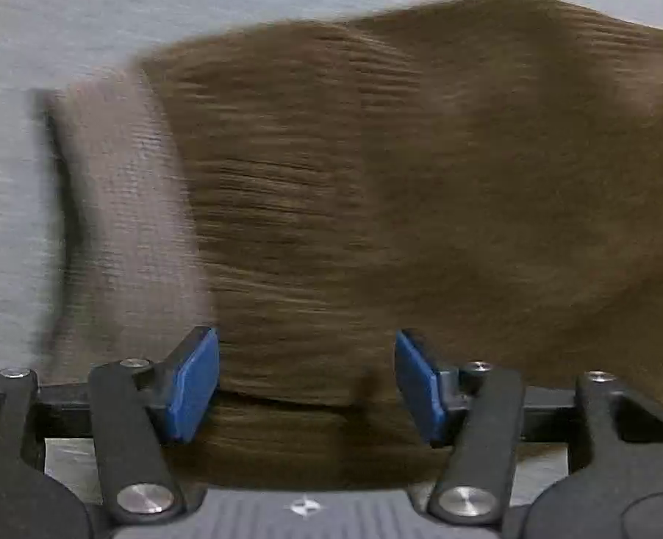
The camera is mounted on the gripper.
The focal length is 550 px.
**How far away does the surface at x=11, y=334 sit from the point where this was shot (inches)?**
9 inches, roughly.

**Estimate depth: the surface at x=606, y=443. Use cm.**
8 centimetres.

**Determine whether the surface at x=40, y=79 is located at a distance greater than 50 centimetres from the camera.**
no

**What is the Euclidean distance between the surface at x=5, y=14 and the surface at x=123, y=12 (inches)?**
~3 inches

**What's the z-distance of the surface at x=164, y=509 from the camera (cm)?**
6 centimetres.

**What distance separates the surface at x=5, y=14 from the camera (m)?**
Close to 0.26 metres.

